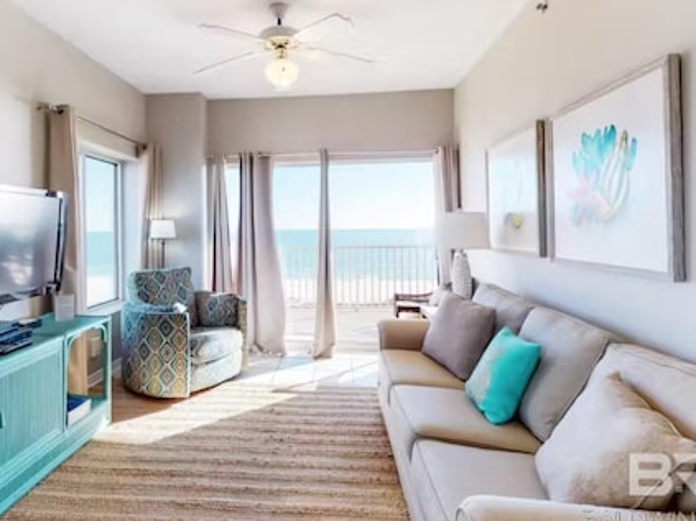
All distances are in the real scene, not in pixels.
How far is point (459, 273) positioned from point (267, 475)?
2.09 metres

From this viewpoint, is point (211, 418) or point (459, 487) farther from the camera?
point (211, 418)

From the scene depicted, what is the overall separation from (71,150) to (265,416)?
2172mm

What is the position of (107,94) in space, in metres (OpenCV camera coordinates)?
(-1.98, -1.37, 4.01)

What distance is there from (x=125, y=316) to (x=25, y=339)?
147 cm

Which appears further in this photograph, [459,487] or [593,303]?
[593,303]

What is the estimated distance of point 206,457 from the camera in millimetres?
2686

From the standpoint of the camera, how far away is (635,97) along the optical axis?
6.83 ft

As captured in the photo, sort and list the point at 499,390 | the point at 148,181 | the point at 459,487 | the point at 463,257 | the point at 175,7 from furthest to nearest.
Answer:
the point at 148,181 → the point at 463,257 → the point at 175,7 → the point at 499,390 → the point at 459,487

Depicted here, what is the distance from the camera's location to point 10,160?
2.84m

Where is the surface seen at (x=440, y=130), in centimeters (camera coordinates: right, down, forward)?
(87, -126, 506)

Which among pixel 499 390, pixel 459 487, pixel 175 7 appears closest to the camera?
pixel 459 487

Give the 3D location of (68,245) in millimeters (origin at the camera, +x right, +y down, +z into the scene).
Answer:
(-1857, -98, 3195)

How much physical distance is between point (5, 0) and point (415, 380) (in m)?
3.17

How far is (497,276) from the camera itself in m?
3.89

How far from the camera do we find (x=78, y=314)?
127 inches

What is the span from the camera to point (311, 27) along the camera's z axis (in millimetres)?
3021

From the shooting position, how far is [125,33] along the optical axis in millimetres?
3376

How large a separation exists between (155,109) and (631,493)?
4.76 metres

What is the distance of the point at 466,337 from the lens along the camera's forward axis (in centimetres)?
278

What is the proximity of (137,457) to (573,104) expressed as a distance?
287 centimetres

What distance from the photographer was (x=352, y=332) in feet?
18.7

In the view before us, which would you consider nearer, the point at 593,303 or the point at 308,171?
the point at 593,303
